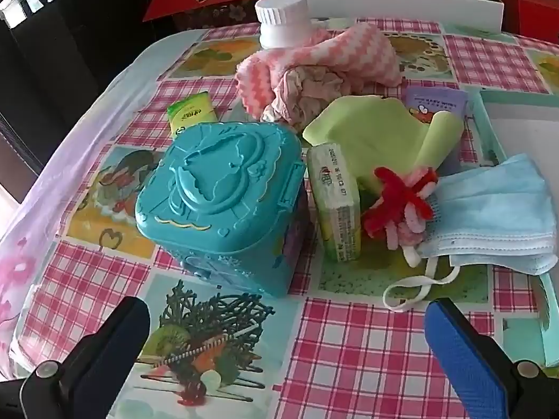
<question>How is the white bottle positioned relative to the camera? Give its x, y, z in cm, where the axes are x right, y down, z forward.</question>
<answer>-0.1, -17.1, 25.9</answer>
<question>What would the coordinates of the green tissue pack be in the camera's reference frame (x right, y down, z forward), in cm?</question>
<answer>2.4, -0.2, 16.0</answer>
<question>What is the camera-relative position of the blue face mask, in cm, with the axes x right, y down, z forward?</question>
<answer>11.8, 0.4, 15.2</answer>
